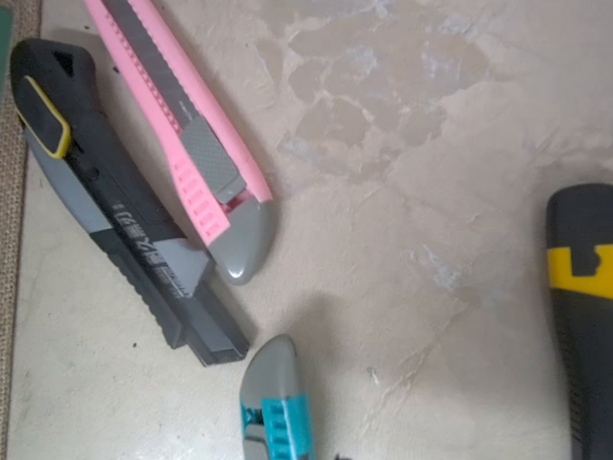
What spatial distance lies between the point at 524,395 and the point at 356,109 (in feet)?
0.411

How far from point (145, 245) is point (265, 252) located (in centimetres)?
5.0

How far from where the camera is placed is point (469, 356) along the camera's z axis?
0.152 m

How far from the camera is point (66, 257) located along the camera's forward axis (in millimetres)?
190

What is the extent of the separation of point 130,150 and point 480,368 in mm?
175

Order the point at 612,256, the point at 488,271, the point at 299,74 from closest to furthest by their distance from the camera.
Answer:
the point at 612,256, the point at 488,271, the point at 299,74

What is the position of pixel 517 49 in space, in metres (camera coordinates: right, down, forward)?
(0.085, -0.067, 0.165)

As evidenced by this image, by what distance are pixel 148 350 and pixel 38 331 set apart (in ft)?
0.181

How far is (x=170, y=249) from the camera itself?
16.5cm

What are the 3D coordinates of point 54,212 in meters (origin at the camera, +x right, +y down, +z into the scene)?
(-0.117, -0.007, 0.195)

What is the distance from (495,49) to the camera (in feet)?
0.545

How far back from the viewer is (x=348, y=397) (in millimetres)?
158

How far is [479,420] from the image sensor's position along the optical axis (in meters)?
0.148

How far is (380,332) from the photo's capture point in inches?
6.27

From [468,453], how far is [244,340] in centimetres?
9.7

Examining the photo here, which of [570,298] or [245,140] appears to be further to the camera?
[245,140]

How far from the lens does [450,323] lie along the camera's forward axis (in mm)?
155

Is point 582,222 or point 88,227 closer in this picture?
point 582,222

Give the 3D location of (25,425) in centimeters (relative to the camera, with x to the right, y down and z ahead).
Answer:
(-12.7, 8.3, 18.3)

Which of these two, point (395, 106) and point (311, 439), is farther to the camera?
point (395, 106)

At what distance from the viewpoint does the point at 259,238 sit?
0.530 feet

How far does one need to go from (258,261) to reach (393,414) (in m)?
0.078

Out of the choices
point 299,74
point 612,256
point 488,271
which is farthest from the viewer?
point 299,74
